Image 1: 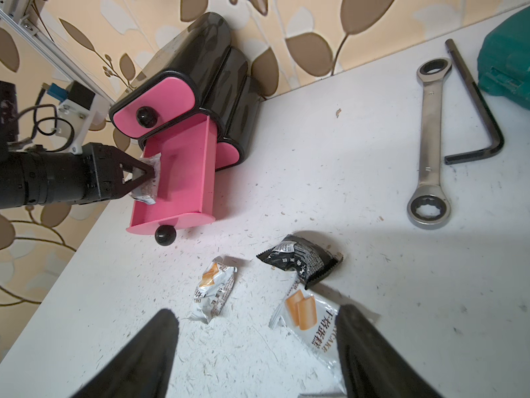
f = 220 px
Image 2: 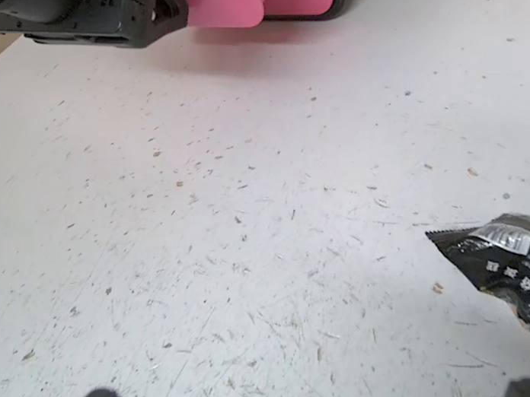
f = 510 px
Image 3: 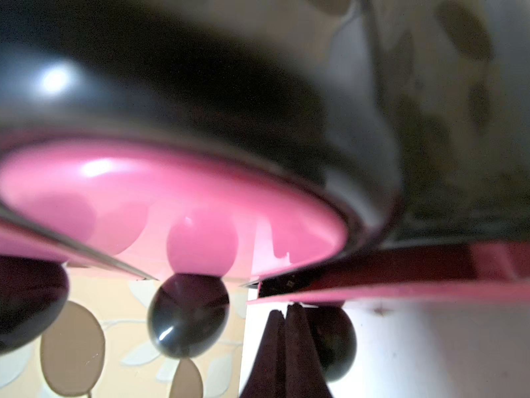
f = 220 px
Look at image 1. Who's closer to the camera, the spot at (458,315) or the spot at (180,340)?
The spot at (458,315).
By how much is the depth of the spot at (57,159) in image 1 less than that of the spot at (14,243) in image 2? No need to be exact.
7 inches.
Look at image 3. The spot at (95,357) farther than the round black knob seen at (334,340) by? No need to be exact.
Roughly 12 inches.
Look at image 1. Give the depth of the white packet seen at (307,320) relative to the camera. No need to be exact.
Roughly 8 inches.
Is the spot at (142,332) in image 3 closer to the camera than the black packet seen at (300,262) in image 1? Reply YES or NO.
NO.
